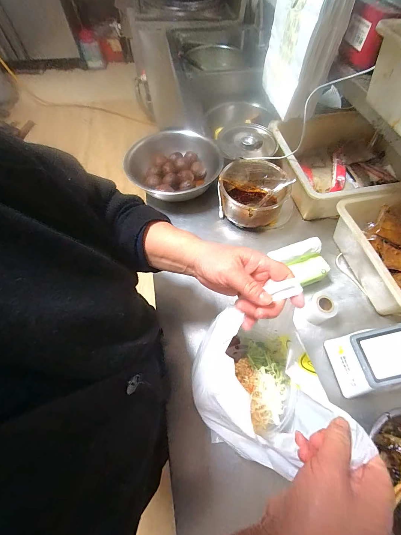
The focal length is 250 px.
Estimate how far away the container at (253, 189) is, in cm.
66.1
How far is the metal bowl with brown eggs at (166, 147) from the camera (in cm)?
72.3
